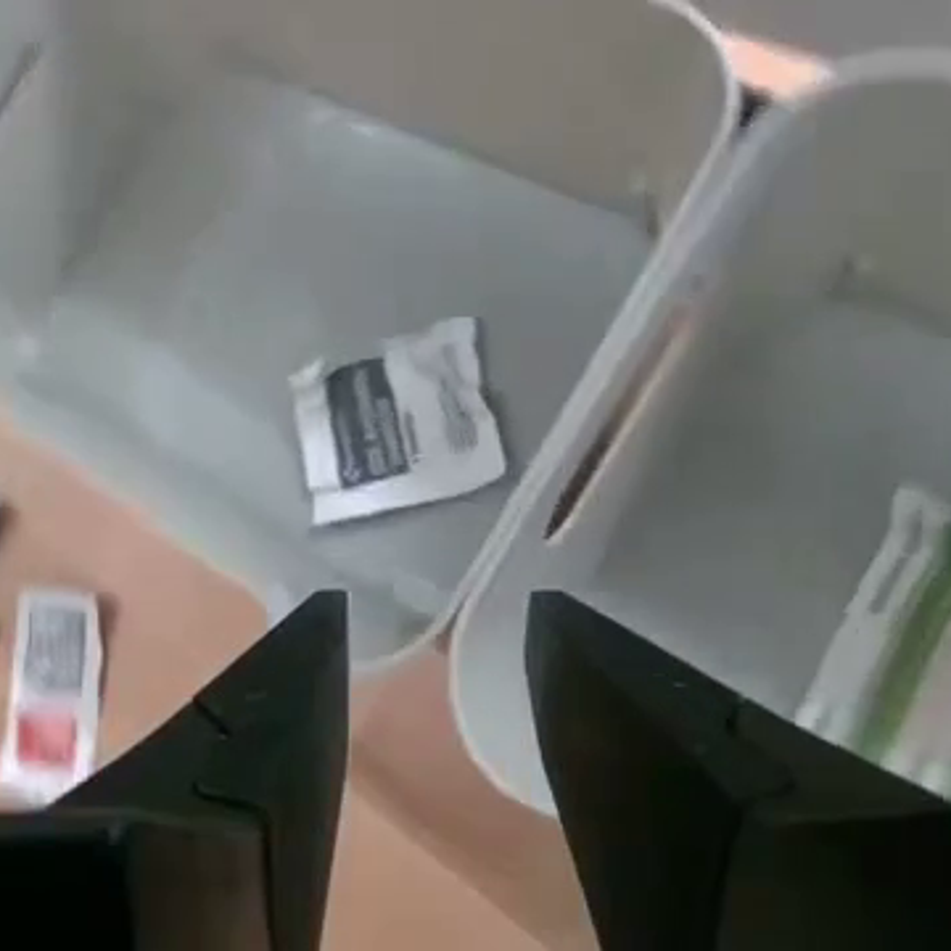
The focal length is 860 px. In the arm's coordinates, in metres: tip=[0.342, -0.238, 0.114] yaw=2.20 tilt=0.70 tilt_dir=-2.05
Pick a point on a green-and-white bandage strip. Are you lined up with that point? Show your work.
Green-and-white bandage strip: at (836, 709)
Spot straight below the gripper: (513, 641)
Gap right in the picture: about 0.058 m
Gap up in the picture: about -0.012 m
Picture right, in the arm's axes = (cos(yaw), sin(yaw)) = (cos(2.20), sin(2.20)) = (-0.589, 0.808)
Picture up, in the arm's axes = (-sin(yaw), cos(yaw)) = (-0.808, -0.589)
Move = gap right * picture right + gap up * picture up = 0.058 * (-0.589, 0.808) + (-0.012) * (-0.808, -0.589) = (-0.024, 0.054) m
Goal = tip + move = (0.342, -0.238) + (-0.024, 0.054) = (0.318, -0.184) m
Length of the move = sqrt((-0.024)^2 + 0.054^2) = 0.059 m
Lined up (within 0.02 m)? 0.059 >= 0.02, so no
